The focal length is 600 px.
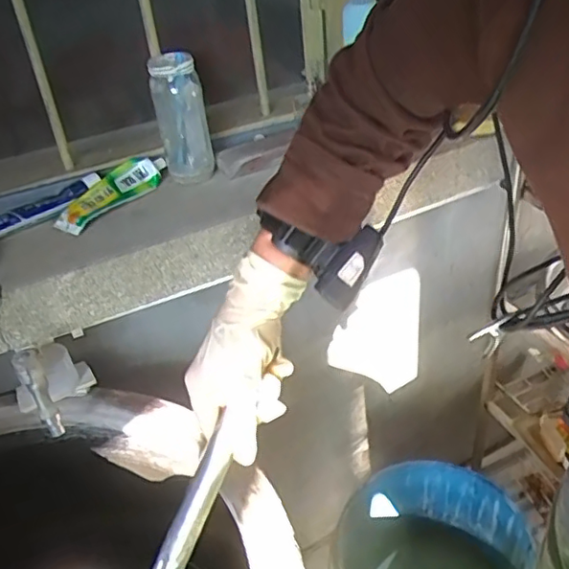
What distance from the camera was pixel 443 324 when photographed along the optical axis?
1.14m

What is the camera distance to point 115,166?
84.9 cm

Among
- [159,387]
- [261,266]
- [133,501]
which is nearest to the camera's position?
[261,266]

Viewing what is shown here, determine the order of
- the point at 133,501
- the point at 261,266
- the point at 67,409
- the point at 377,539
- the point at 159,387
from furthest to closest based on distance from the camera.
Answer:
the point at 377,539 > the point at 159,387 > the point at 133,501 > the point at 67,409 > the point at 261,266

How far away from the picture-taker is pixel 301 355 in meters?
1.00

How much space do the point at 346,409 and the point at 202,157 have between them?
22.13 inches

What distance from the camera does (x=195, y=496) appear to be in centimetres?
51.4

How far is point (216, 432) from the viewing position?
1.704ft

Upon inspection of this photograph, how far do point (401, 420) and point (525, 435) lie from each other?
231mm

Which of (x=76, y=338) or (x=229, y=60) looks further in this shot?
(x=229, y=60)

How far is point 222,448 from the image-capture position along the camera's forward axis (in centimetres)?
51.2

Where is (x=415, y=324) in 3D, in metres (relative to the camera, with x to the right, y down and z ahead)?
(0.239, 0.073, 1.098)

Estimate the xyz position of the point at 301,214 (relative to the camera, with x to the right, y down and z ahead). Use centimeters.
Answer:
(1.3, -5.3, 44.9)

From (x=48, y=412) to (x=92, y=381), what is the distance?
116 mm

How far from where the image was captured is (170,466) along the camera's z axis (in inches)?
30.21

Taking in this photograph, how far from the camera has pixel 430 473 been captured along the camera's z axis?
103.1 centimetres

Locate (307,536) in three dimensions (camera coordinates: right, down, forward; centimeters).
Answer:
(4.9, 53.0, 126.1)

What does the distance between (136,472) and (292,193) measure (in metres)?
0.51

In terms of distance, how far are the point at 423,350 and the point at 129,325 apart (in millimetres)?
586

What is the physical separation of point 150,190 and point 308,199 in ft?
1.52

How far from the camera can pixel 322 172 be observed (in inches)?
17.30

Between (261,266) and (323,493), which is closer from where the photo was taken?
(261,266)
